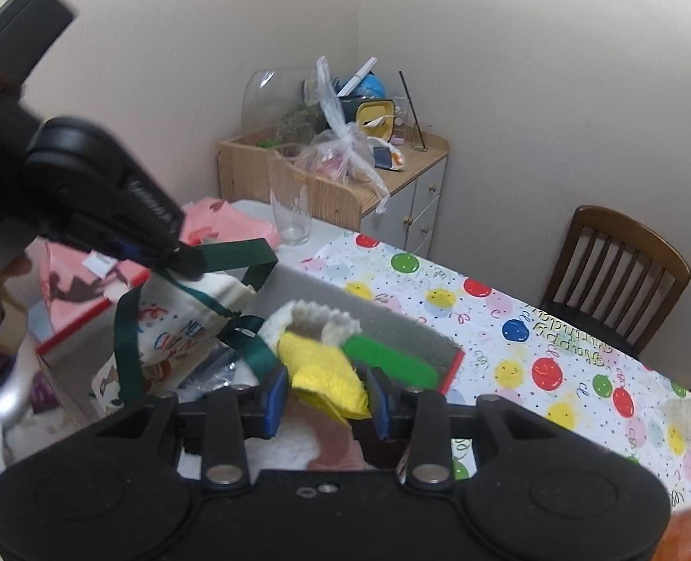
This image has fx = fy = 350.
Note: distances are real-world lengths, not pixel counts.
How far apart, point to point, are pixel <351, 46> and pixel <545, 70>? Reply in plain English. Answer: The estimated distance from pixel <545, 70> to pixel <351, 46> is 579 mm.
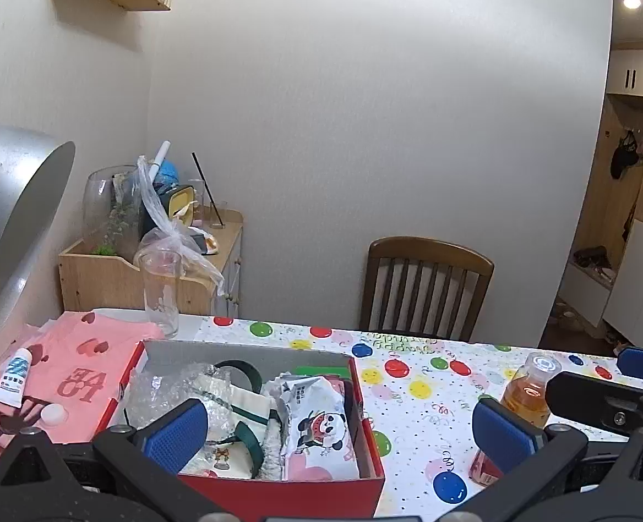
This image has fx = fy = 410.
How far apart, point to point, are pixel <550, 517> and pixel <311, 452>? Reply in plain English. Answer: The estimated distance from pixel <311, 452> to pixel <550, 517> is 338 mm.
